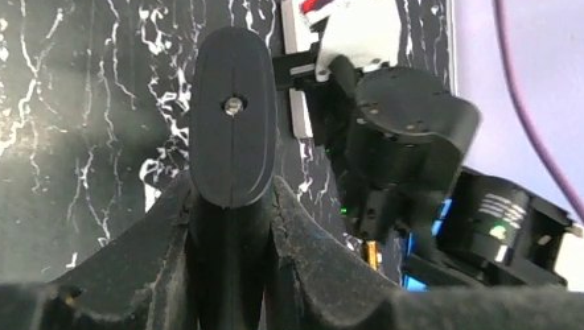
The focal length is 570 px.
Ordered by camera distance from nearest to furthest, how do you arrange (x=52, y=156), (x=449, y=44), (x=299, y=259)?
(x=299, y=259) < (x=52, y=156) < (x=449, y=44)

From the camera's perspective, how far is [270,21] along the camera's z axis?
0.597 metres

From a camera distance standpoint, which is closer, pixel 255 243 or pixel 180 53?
pixel 255 243

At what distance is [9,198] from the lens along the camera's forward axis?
39.0cm

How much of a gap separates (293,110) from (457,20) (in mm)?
480

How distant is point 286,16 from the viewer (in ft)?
1.982

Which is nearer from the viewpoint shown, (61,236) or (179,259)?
(179,259)

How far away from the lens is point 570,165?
0.832 metres

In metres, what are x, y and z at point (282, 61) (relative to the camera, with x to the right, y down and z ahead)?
(-0.009, -0.082, 0.449)

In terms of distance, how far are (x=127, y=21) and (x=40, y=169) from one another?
14.6 cm

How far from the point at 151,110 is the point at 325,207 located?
248mm

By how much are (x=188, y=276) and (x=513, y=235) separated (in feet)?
0.994

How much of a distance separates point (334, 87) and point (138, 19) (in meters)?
0.187

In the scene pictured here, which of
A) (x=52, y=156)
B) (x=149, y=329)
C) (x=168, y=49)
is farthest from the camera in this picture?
(x=168, y=49)

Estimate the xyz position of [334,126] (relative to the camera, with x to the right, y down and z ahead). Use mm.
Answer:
(31, -29, 426)

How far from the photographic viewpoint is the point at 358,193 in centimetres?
38.3

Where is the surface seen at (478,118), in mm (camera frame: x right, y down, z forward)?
(106, -28, 337)

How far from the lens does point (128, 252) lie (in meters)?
0.094

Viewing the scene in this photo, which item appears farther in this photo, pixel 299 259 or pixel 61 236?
pixel 61 236

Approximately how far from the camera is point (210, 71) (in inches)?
3.87

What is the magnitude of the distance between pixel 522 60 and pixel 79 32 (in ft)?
2.251

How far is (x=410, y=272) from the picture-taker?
37.9 cm

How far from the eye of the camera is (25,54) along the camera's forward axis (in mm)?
401
